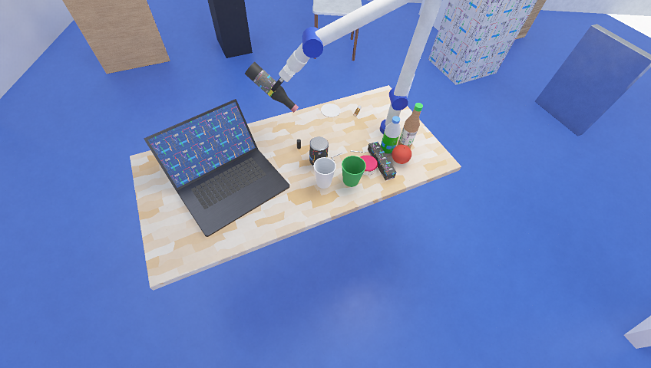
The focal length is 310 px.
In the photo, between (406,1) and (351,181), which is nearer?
(406,1)

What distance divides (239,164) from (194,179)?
17.7cm

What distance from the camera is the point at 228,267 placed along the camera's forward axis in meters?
1.849

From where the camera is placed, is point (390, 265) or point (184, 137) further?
point (390, 265)

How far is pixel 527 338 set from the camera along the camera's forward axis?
5.581 ft

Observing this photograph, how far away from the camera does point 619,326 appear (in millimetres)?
1760

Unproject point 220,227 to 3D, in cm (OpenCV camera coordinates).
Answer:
(-36.6, 15.2, 110.0)

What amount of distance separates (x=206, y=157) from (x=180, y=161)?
9.4cm

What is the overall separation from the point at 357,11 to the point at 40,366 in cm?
211.5

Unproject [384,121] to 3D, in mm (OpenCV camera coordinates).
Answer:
(265, -282, 1418)

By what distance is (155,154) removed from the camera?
1107 mm

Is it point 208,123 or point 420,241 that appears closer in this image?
point 208,123

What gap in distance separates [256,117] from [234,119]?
1.403 m

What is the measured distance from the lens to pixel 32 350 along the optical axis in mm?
1556

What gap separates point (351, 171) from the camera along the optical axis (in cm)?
126.3

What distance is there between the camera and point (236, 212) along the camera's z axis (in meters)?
1.136

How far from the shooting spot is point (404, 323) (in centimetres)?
171.6
